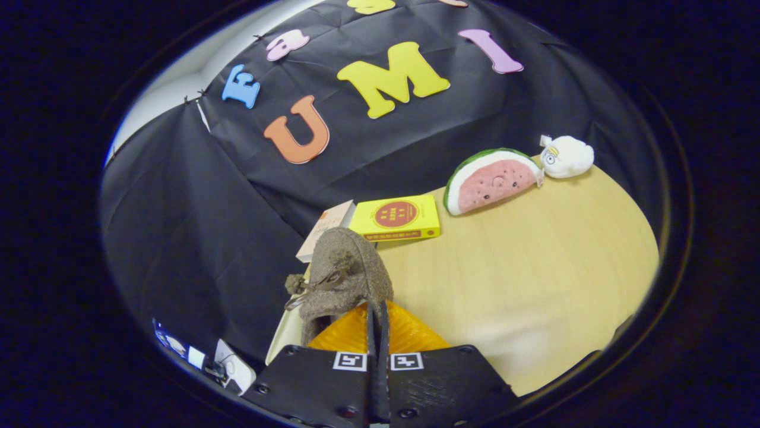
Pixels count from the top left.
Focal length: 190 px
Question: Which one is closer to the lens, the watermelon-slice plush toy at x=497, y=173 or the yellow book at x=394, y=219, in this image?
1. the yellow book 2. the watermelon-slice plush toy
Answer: 2

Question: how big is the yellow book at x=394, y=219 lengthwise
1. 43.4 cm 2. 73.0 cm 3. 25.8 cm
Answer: 3

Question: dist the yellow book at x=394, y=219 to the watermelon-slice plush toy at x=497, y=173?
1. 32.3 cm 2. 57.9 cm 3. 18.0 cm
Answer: 1

